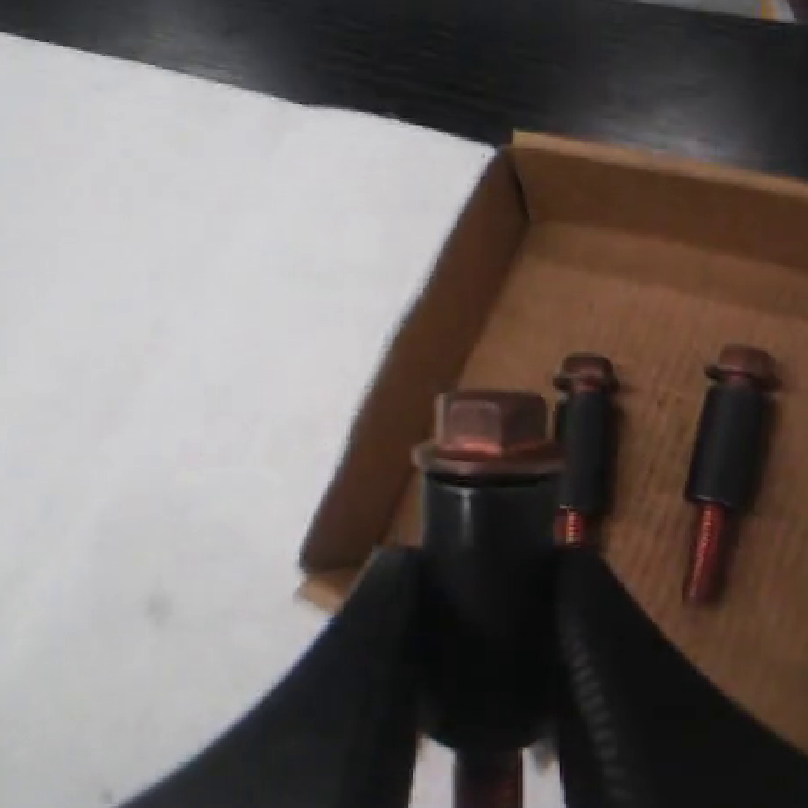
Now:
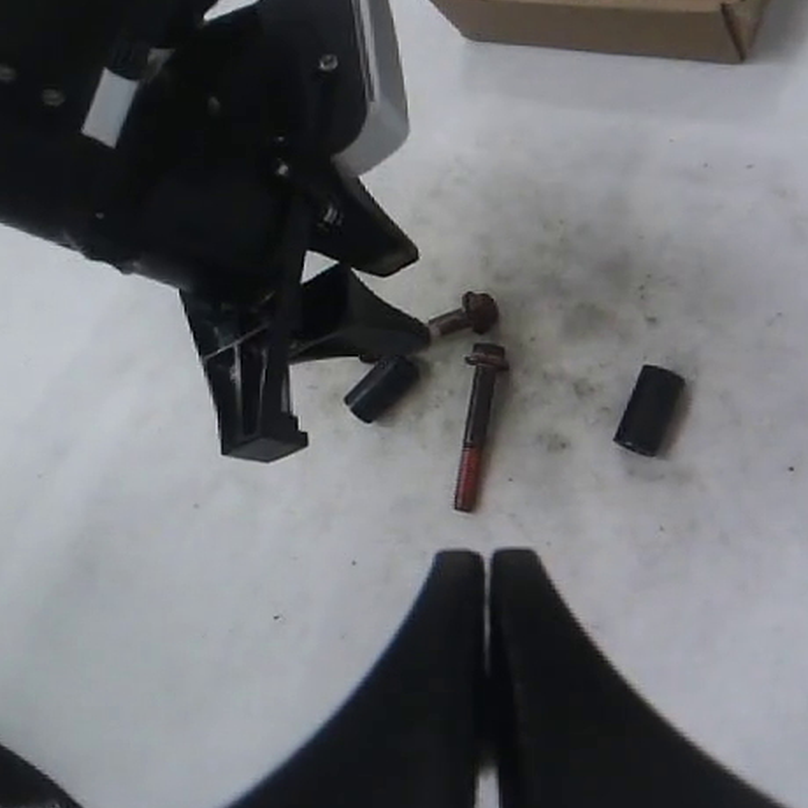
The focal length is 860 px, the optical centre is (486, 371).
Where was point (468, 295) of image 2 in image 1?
out of view
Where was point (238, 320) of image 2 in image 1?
out of view
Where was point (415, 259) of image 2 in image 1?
out of view
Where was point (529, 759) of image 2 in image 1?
on the gripper
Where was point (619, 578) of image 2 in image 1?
out of view
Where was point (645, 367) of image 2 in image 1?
out of view
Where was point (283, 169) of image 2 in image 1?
out of view
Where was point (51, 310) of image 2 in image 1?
out of view
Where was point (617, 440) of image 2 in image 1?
out of view
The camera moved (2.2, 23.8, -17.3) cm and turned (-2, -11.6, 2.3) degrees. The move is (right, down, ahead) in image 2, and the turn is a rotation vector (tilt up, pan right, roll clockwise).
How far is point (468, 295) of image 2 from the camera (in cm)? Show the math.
Same point in image 1: out of view, so can't triangulate
Estimated depth ≈ 38.8 cm
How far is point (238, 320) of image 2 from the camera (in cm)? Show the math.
Same point in image 1: out of view, so can't triangulate
Estimated depth ≈ 28.1 cm
